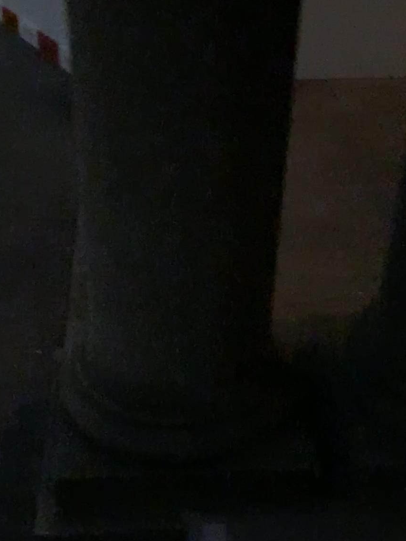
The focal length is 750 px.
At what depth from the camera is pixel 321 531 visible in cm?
161

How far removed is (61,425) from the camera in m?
1.69

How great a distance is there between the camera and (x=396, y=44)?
13.3 ft

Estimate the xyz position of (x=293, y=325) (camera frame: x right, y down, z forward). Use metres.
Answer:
(0.25, 0.15, 2.08)

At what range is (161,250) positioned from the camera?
141cm

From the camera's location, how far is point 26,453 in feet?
6.58

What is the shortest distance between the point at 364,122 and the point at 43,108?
1993 mm

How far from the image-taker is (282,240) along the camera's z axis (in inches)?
105

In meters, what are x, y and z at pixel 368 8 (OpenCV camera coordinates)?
(0.85, -1.35, 3.97)

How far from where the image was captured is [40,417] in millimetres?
2124

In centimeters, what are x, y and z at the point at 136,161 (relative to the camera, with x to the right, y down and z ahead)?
(-12, -19, 132)

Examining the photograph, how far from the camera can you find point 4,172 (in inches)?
144

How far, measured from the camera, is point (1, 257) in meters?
2.94
